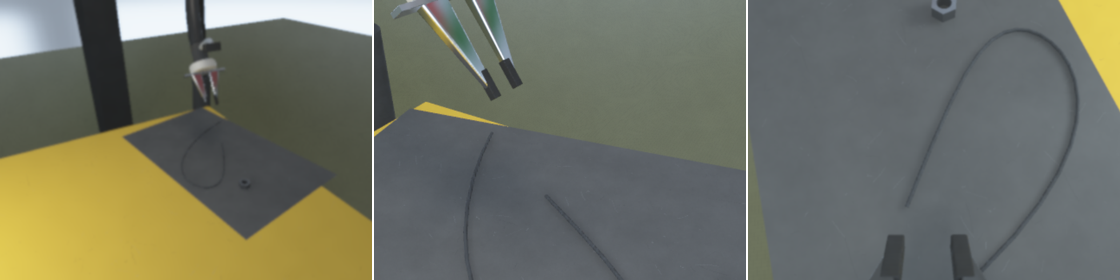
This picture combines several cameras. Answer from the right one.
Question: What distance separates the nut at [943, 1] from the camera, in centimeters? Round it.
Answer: 34 cm

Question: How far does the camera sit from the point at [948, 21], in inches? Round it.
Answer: 13 in

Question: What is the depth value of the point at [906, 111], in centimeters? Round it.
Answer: 31 cm

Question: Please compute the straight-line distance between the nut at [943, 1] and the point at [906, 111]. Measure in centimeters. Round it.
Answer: 13 cm

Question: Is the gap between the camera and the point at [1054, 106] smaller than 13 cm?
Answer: No

